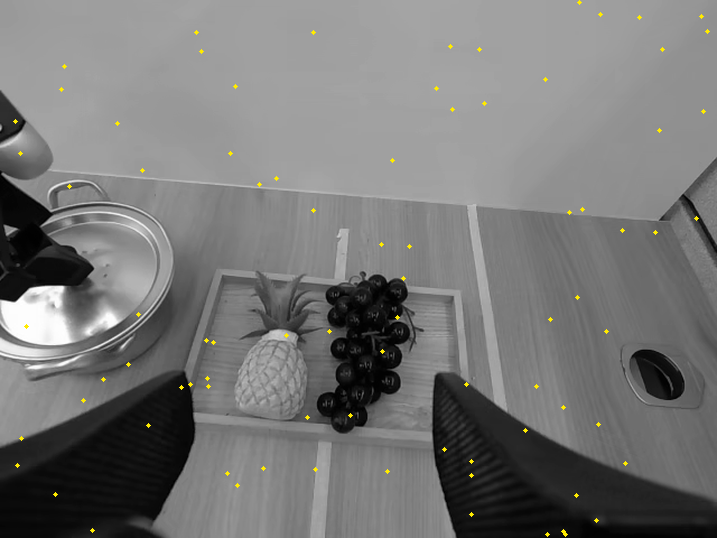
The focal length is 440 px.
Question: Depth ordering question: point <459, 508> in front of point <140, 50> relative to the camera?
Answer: yes

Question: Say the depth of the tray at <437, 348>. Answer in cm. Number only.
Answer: 43.8

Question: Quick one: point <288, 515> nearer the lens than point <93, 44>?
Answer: yes

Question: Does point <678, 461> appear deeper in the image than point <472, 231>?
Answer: no

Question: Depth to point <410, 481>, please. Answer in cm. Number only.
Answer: 37.2

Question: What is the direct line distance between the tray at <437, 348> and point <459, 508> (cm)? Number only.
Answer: 35.3

